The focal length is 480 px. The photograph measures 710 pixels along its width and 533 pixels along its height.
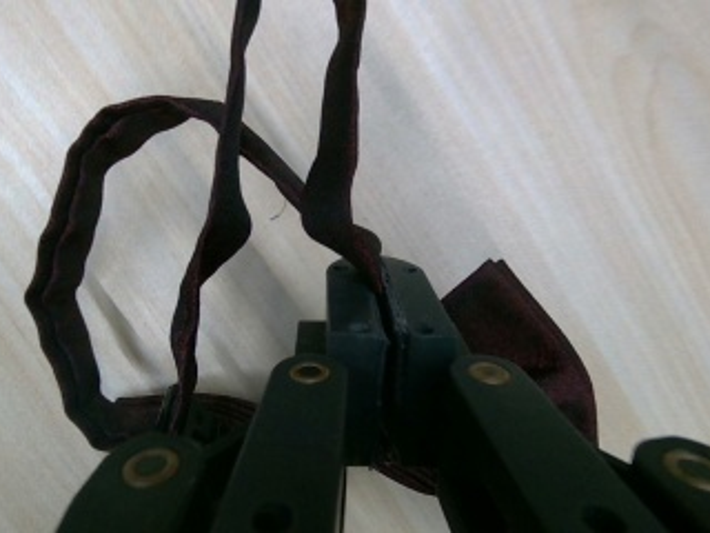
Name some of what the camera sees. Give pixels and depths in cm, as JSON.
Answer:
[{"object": "bow", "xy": [524, 334], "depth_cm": 14.7}, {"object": "strap", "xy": [74, 276], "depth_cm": 12.9}]

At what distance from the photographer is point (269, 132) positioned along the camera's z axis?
13.8 cm

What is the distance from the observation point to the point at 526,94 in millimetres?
152

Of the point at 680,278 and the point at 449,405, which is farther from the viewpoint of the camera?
the point at 680,278

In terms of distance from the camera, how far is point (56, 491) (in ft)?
0.431

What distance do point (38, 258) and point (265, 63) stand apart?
8.3 cm

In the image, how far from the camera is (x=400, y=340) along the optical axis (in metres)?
0.079

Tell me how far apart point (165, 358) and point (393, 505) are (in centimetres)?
8.3

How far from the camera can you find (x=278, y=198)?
0.449 ft

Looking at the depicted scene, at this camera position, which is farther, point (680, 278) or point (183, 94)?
point (680, 278)

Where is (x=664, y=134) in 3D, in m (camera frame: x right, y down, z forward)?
(0.100, -0.043, 0.162)

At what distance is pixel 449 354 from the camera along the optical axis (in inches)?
3.10

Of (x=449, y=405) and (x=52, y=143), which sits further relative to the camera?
(x=52, y=143)

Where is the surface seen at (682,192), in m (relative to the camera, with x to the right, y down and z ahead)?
(0.107, -0.025, 0.164)

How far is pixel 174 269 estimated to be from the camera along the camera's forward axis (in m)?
0.135

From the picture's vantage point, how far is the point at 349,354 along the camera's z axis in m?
0.079

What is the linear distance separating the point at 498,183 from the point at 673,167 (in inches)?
2.42

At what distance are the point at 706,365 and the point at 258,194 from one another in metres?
0.160
